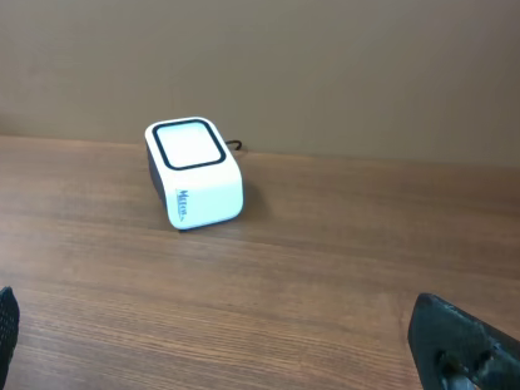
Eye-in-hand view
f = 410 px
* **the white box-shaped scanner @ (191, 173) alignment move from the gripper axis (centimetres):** left 3 and down 12
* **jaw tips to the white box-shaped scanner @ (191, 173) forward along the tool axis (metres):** 0.32
